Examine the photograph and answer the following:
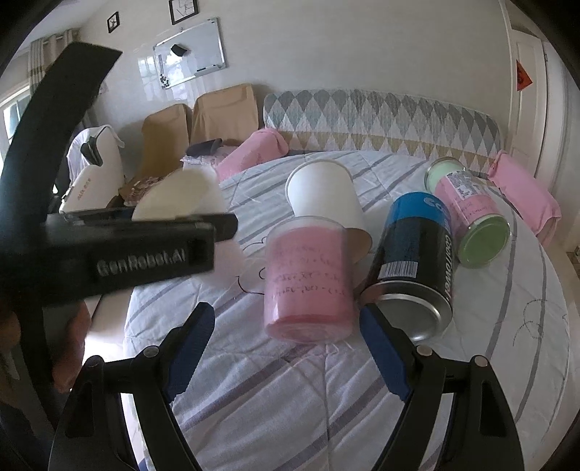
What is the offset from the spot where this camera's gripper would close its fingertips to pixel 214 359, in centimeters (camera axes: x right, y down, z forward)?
(-5.3, 4.4, 1.3)

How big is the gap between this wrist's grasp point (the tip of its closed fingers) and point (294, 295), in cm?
1.5

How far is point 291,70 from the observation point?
3.491 ft

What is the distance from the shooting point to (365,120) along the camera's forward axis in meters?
1.041

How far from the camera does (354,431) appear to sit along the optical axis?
0.312 feet

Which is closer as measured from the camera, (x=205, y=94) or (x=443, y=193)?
(x=443, y=193)

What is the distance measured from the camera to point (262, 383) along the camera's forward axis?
0.127 metres

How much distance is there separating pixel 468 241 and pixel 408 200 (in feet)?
0.233

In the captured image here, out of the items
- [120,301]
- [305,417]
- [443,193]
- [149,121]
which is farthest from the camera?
[149,121]

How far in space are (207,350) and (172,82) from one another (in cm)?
187.6

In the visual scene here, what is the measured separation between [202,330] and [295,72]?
4.909 ft

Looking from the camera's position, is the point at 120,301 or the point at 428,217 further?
the point at 120,301

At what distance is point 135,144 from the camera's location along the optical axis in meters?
1.616

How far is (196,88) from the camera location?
4.012 ft

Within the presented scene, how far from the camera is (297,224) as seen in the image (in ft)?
0.482

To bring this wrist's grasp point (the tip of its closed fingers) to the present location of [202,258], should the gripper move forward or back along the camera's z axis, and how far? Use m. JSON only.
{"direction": "back", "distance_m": 0.045}

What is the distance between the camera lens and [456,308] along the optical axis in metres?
0.142

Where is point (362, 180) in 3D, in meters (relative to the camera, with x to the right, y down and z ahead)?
(0.111, -0.100, 0.305)

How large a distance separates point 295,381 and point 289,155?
1.282 m

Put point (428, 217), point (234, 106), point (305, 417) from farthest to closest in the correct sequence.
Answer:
point (234, 106)
point (428, 217)
point (305, 417)

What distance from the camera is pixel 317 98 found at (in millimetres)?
1075

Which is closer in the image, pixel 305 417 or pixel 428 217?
pixel 305 417

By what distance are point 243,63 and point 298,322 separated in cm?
159.5

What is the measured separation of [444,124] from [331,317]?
4.685 ft

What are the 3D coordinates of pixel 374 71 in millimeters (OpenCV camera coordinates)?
(530, -1071, 954)

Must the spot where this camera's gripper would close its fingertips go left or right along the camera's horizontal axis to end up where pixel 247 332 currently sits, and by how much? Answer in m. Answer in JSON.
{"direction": "left", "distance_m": 0.030}

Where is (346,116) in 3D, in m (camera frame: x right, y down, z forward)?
(0.333, -0.735, 1.058)
